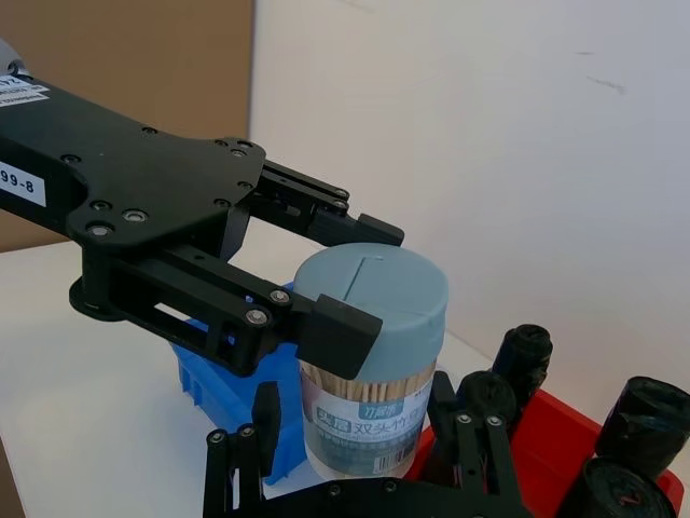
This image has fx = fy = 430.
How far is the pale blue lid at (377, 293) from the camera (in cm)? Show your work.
Physical size ≈ 4.8 cm
Edge pixels: (343, 245), (427, 365)
Size in the image = √((427 − 343)² + (365 − 245)²) = 146 px
Distance from the camera = focal length × physical size ÷ size in the image = 430 × 4.8 ÷ 146 = 14.1 cm
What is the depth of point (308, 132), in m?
0.707
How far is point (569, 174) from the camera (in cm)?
44.2
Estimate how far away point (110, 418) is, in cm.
40.6
